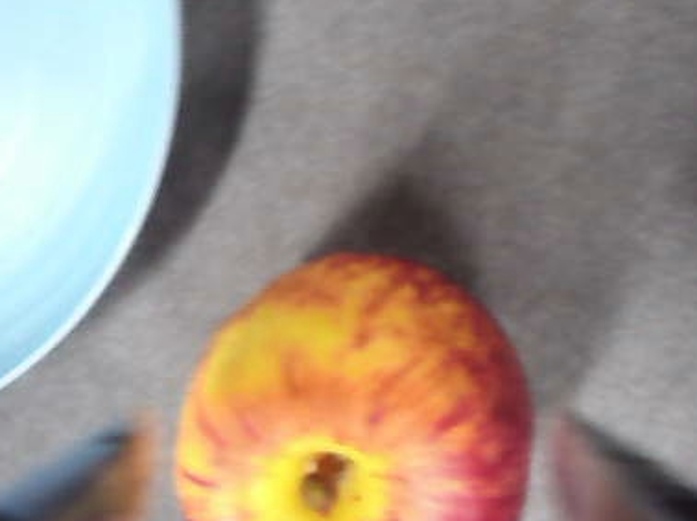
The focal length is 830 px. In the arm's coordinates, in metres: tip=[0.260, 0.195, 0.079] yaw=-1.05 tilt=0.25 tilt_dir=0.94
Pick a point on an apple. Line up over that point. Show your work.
Apple: pixel (356, 446)
Spot straight below the gripper: (353, 431)
Gap right in the picture ≈ 0.001 m
Gap up in the picture ≈ -0.003 m
Picture right, in the arm's axes = (cos(yaw), sin(yaw)) = (cos(-1.05), sin(-1.05)) = (0.498, -0.867)
Picture up, in the arm's axes = (-sin(yaw), cos(yaw)) = (0.867, 0.498)
Move = gap right · picture right + gap up · picture up = 0.001 · (0.498, -0.867) + (-0.003) · (0.867, 0.498) = (-0.002, -0.002) m
Target = tip + move = (0.260, 0.195) + (-0.002, -0.002) = (0.258, 0.193) m
Distance to move = √((-0.002)² + (-0.002)²) = 0.003 m
Lined up before the move (within 0.02 m)? 0.003 < 0.02, so yes
